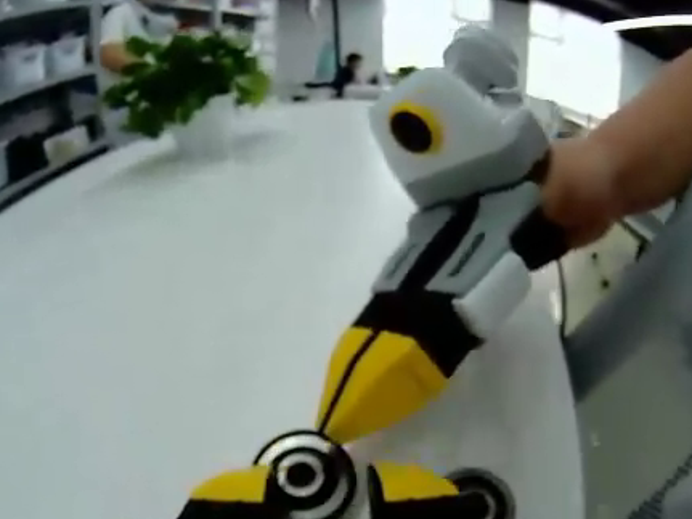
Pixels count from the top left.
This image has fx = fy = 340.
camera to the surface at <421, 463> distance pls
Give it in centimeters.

14.2 centimeters

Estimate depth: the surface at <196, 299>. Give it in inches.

9.8 inches

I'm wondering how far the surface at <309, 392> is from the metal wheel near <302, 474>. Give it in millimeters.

62 millimeters

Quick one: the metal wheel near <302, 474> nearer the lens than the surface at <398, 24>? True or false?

true

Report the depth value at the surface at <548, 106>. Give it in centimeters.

394.0 centimeters

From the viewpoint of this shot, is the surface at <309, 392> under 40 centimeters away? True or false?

true

